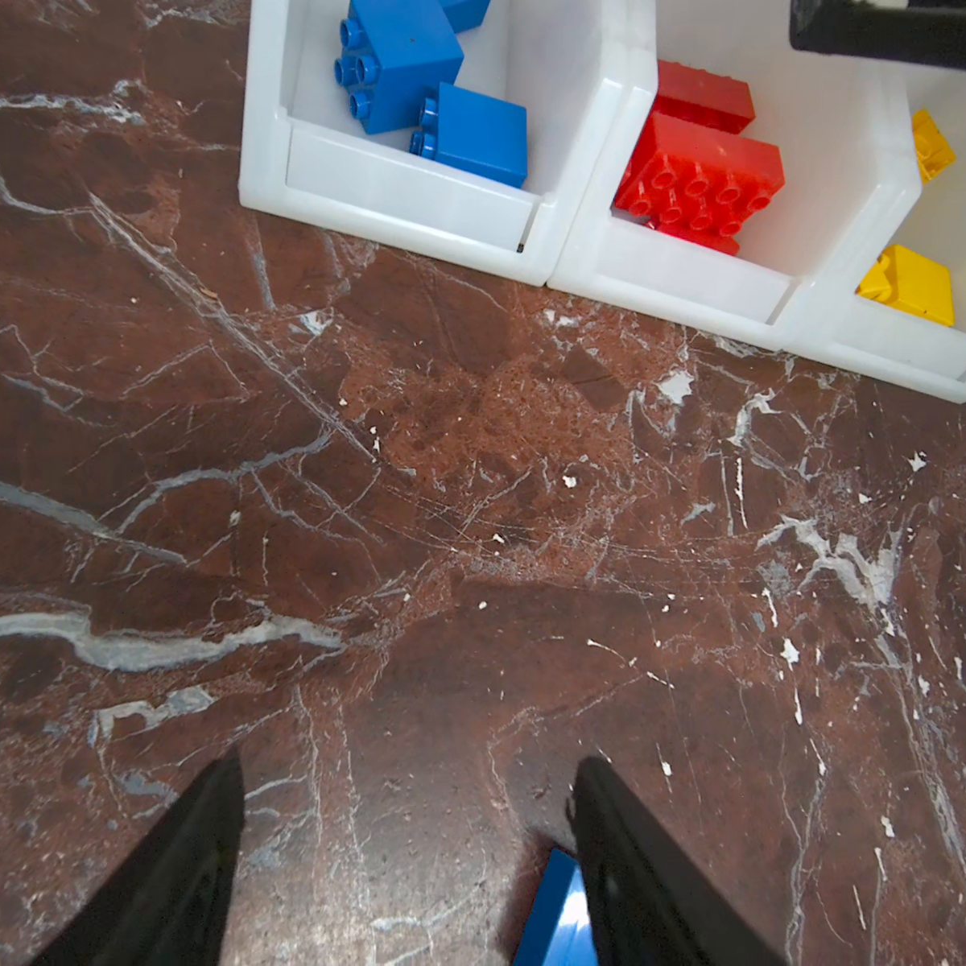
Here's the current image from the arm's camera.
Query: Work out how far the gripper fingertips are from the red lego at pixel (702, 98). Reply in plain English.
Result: Measured from the fingertips, the red lego at pixel (702, 98) is 31.0 cm away.
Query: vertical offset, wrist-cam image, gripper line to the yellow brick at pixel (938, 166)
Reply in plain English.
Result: The up/down offset of the yellow brick at pixel (938, 166) from the tool axis, in the gripper's own frame, is 9.8 cm up.
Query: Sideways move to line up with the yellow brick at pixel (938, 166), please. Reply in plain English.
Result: With respect to the gripper tips, the lateral displacement of the yellow brick at pixel (938, 166) is 28.3 cm to the right.
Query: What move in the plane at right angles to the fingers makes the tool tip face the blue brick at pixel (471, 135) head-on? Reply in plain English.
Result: The sideways and vertical offset from the gripper's axis to the blue brick at pixel (471, 135) is 2.8 cm to the right and 10.5 cm up.
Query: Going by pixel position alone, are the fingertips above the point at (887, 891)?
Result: Yes.
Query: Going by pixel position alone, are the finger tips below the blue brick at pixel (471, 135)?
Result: Yes.
